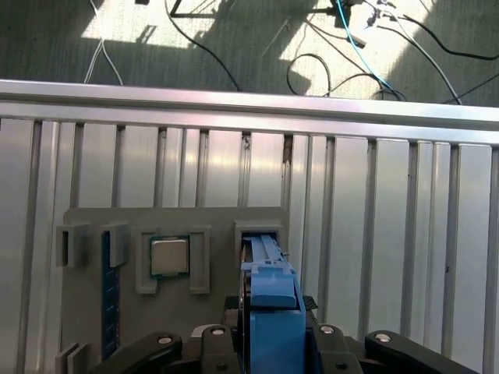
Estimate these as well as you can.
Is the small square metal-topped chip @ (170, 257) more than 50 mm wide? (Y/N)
N.
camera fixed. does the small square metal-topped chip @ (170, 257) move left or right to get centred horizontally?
right
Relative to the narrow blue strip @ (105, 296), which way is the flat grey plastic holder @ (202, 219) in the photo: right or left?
right
